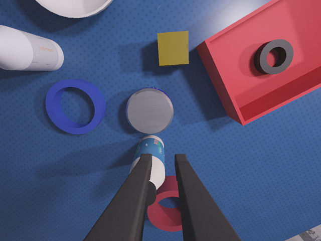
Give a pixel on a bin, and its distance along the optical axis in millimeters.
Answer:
(243, 48), 282 millimeters

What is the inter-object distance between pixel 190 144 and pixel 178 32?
0.208 m

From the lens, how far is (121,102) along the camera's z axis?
31.3 cm

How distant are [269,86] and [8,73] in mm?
486

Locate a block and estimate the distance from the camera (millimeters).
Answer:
[173,48], 244 millimeters

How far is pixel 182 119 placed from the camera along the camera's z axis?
32.2cm

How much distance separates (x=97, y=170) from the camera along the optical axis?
0.356 meters

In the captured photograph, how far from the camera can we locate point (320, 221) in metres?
0.393

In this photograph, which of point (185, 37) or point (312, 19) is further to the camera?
point (312, 19)

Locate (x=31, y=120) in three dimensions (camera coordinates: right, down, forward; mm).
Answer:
(-259, -1, 324)

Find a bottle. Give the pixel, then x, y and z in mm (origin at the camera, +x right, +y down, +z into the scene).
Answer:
(157, 165), at (-4, 66, 236)

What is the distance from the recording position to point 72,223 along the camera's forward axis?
1.307ft

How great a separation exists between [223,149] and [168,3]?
0.290 m

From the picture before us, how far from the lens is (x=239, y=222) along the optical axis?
39.5 centimetres

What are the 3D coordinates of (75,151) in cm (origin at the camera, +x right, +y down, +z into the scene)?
(-18.2, 6.5, 34.3)

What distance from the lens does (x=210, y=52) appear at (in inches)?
9.06

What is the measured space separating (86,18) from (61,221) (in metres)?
0.453

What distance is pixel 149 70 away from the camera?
296 mm

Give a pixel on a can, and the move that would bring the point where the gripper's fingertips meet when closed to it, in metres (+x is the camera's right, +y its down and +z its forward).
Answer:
(149, 111), offset (-0.021, -0.042, 0.175)

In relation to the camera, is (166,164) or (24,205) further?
(24,205)

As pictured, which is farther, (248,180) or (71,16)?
(248,180)
